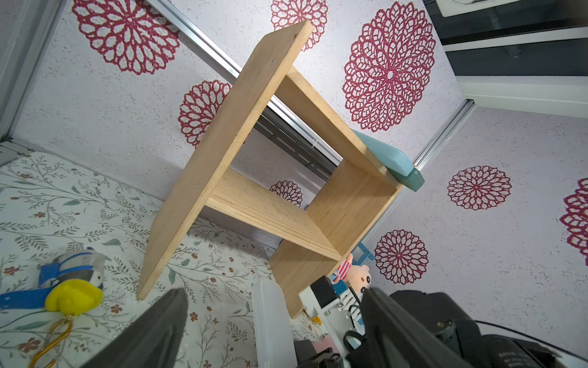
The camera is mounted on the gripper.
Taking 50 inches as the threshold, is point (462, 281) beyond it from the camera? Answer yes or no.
no
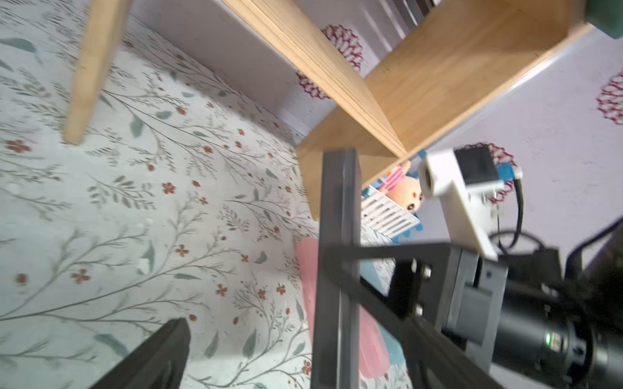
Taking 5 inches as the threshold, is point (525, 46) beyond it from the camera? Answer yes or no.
yes
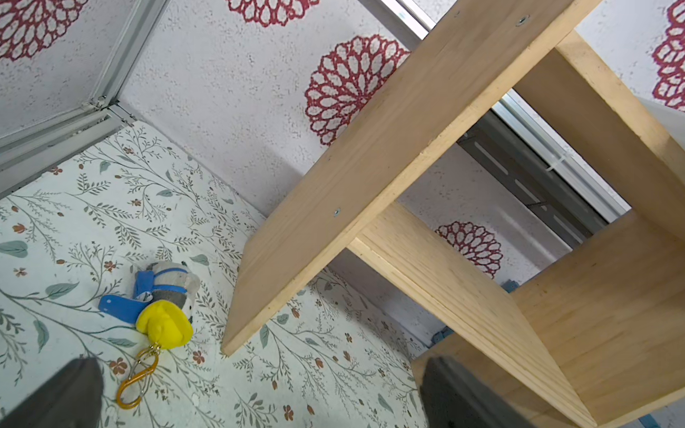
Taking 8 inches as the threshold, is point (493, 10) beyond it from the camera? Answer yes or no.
yes
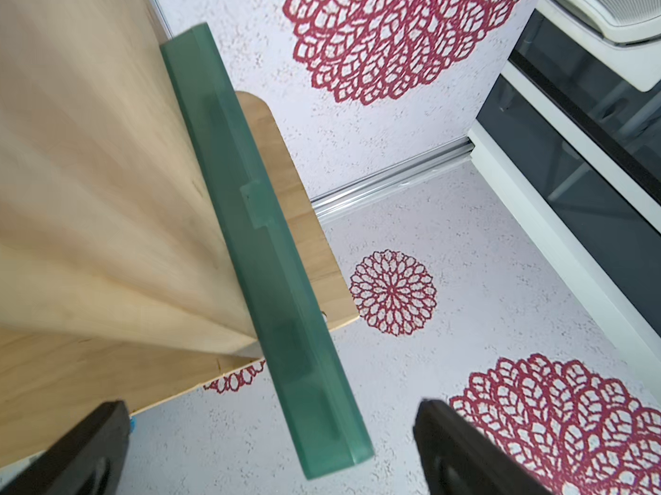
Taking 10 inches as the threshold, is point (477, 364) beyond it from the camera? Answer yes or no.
yes
